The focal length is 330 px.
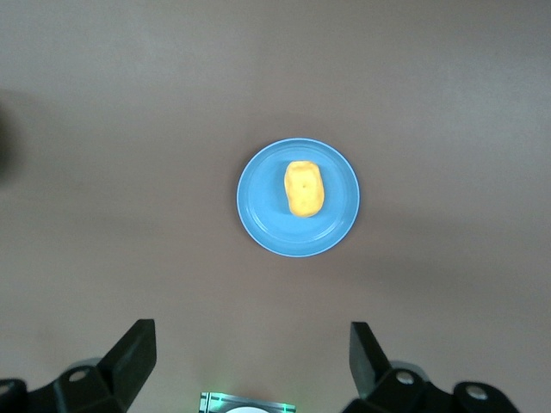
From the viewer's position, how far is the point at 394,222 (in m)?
0.567

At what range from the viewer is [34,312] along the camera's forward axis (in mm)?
637

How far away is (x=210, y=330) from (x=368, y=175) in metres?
0.410

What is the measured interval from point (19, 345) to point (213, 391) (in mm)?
397

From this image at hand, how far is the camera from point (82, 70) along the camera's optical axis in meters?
0.518

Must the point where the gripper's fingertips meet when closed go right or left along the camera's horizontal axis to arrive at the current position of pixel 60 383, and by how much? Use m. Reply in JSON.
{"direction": "left", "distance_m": 0.056}

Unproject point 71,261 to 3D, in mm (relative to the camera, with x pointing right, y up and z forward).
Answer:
(-379, -98, 606)

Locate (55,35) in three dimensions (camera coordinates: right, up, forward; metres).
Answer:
(-0.340, 0.264, 0.505)

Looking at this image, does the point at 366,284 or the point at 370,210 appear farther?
the point at 366,284

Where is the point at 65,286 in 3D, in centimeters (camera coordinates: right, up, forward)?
(-39.8, -14.7, 62.0)

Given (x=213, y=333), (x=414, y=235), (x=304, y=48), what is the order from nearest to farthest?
(x=304, y=48)
(x=414, y=235)
(x=213, y=333)

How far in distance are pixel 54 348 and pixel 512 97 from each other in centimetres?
93.6

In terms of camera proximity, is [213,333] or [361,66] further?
[213,333]

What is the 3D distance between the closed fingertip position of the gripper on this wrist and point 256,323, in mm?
491

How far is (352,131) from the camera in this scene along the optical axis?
20.88 inches

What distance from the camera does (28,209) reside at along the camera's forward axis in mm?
582

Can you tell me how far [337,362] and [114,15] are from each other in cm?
70.8

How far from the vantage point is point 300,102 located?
521 millimetres

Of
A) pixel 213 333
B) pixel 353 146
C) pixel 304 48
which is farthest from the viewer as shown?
pixel 213 333

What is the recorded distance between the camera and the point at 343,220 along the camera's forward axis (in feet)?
1.813

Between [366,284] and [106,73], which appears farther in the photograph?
[366,284]

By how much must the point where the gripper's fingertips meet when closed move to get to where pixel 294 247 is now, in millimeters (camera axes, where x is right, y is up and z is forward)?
(40, -8, 406)

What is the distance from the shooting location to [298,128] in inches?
20.94

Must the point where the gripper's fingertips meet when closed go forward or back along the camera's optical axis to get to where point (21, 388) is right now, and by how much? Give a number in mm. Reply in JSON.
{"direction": "back", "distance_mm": 50}

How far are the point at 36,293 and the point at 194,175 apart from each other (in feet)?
1.280

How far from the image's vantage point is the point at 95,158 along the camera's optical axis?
0.554m

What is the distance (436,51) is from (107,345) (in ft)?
2.568
